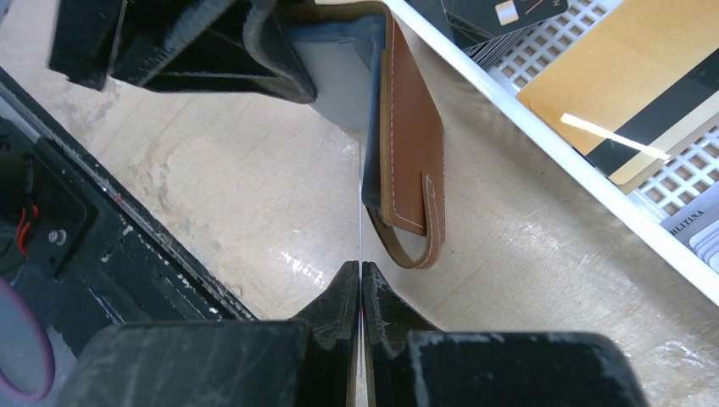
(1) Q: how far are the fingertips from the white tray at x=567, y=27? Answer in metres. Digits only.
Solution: 0.172
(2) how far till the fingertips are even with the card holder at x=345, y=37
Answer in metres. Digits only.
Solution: 0.055
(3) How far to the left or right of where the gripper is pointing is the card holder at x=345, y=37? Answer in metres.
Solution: 0.006 to the left
